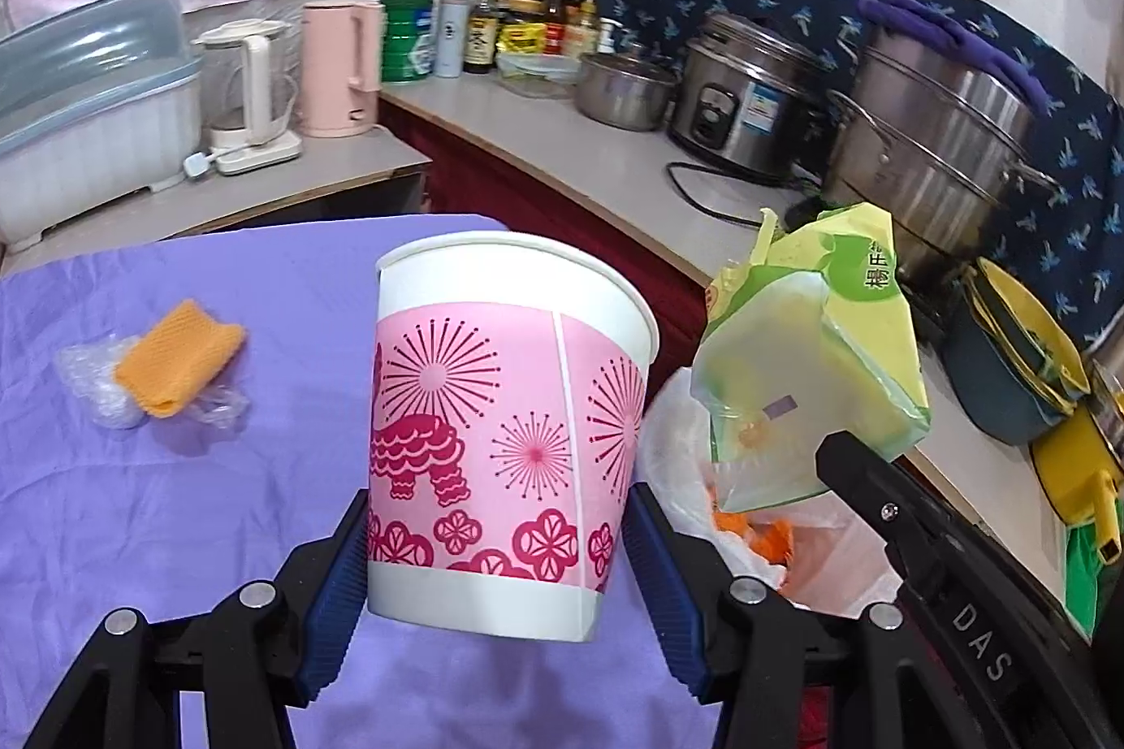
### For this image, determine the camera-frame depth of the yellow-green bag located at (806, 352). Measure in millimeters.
Somewhere near 143 mm.

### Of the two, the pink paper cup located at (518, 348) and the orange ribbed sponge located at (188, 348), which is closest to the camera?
The pink paper cup, it seems.

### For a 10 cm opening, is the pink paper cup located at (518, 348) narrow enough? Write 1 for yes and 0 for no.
1

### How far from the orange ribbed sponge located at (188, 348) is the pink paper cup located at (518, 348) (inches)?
Looks like 12.5 in.

